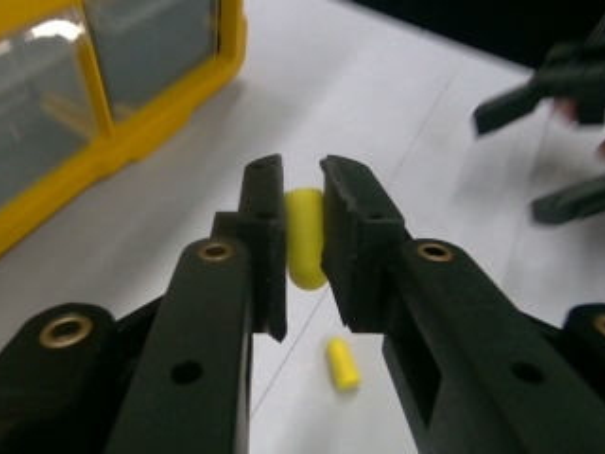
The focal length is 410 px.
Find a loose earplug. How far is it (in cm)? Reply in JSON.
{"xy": [341, 364], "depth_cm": 20.2}
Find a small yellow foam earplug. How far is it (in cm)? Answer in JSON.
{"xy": [305, 235], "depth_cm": 9.4}
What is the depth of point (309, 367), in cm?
21.0
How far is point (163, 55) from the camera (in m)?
0.268
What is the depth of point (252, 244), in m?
0.083
